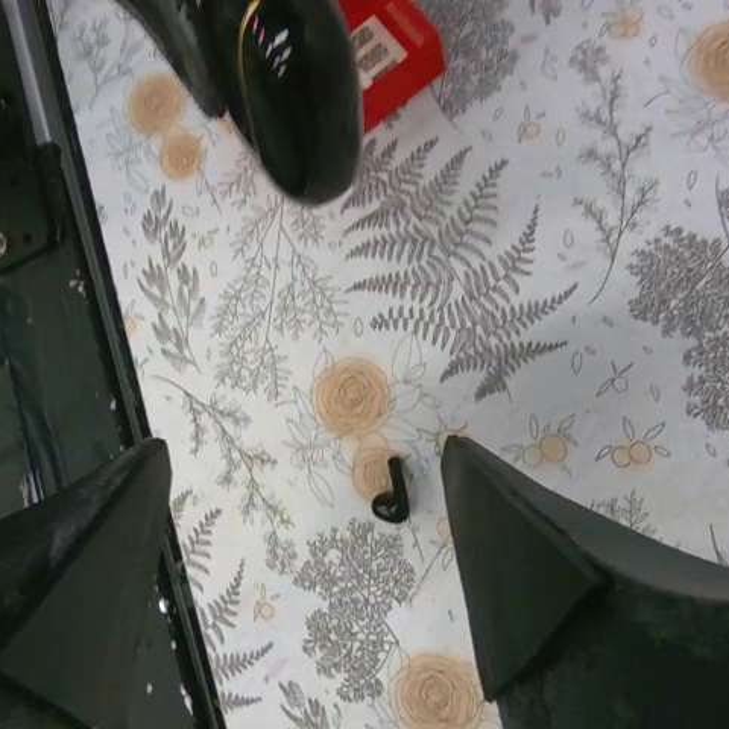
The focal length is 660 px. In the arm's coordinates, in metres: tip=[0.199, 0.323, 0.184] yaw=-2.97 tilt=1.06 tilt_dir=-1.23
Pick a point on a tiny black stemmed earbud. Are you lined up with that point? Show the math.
Tiny black stemmed earbud: pixel (389, 504)
Where the gripper would land if lowered straight down: (418, 464)
Offset right in the image ≈ -0.014 m
Offset up in the image ≈ -0.020 m
Image right, in the arm's axes = (cos(yaw), sin(yaw)) = (cos(-2.97), sin(-2.97)) = (-0.985, -0.171)
Image up, in the arm's axes = (-sin(yaw), cos(yaw)) = (0.171, -0.985)
Move = offset right × image right + offset up × image up = -0.014 × (-0.985, -0.171) + (-0.020) × (0.171, -0.985) = (0.010, 0.022) m
New position = tip + move = (0.199, 0.323) + (0.010, 0.022) = (0.209, 0.345) m
Length of the move = √(0.010² + 0.022²) = 0.024 m
Lined up (within 0.02 m)? 0.024 ≥ 0.02, so no
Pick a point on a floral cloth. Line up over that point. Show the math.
Floral cloth: pixel (612, 284)
Where the gripper would land if lowered straight down: (418, 464)
Offset right in the image ≈ 0.093 m
Offset up in the image ≈ 0.081 m
Image right, in the arm's axes = (cos(yaw), sin(yaw)) = (cos(-2.97), sin(-2.97)) = (-0.985, -0.171)
Image up, in the arm's axes = (-sin(yaw), cos(yaw)) = (0.171, -0.985)
Move = offset right × image right + offset up × image up = 0.093 × (-0.985, -0.171) + 0.081 × (0.171, -0.985) = (-0.078, -0.096) m
New position = tip + move = (0.199, 0.323) + (-0.078, -0.096) = (0.121, 0.227) m
Length of the move = √((-0.078)² + (-0.096)²) = 0.124 m
Lined up before the move (within 0.02 m)? 0.124 ≥ 0.02, so no
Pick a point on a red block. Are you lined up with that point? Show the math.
Red block: pixel (394, 34)
Where the gripper would land if lowered straight down: (418, 464)
Offset right in the image ≈ -0.004 m
Offset up in the image ≈ 0.226 m
Image right, in the arm's axes = (cos(yaw), sin(yaw)) = (cos(-2.97), sin(-2.97)) = (-0.985, -0.171)
Image up, in the arm's axes = (-sin(yaw), cos(yaw)) = (0.171, -0.985)
Move = offset right × image right + offset up × image up = -0.004 × (-0.985, -0.171) + 0.226 × (0.171, -0.985) = (0.043, -0.222) m
New position = tip + move = (0.199, 0.323) + (0.043, -0.222) = (0.242, 0.101) m
Length of the move = √(0.043² + (-0.222)²) = 0.226 m
Lined up (within 0.02 m)? 0.226 ≥ 0.02, so no
